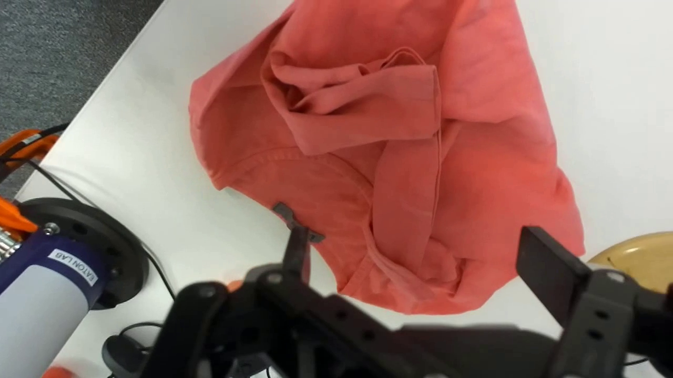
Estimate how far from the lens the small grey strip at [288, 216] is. 39.6 cm
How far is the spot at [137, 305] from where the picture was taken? 50.2 cm
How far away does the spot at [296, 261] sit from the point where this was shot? 12.7 cm
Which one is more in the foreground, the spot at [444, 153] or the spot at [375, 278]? the spot at [444, 153]
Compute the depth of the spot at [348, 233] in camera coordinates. 41.0 cm
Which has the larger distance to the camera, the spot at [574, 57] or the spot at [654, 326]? the spot at [574, 57]
